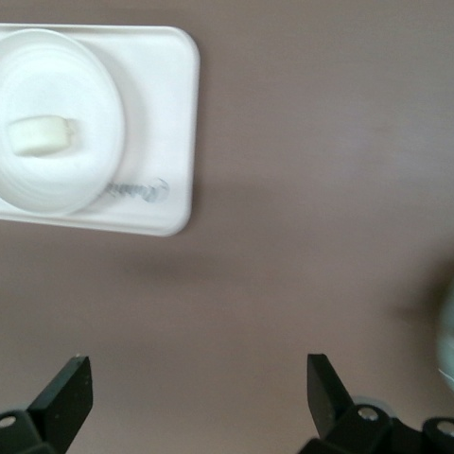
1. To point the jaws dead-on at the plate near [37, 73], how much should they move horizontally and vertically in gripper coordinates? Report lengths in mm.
left 197, up 205
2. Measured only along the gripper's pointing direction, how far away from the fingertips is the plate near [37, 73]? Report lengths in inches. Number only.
10.8
